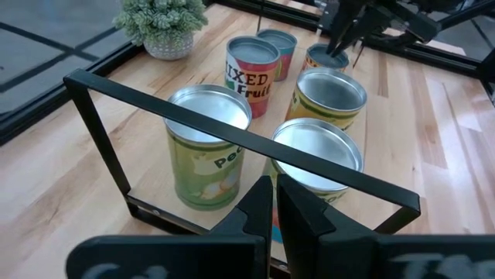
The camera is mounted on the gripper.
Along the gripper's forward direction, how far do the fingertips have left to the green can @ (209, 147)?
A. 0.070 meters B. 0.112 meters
A
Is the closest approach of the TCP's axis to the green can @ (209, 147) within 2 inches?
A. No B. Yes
B
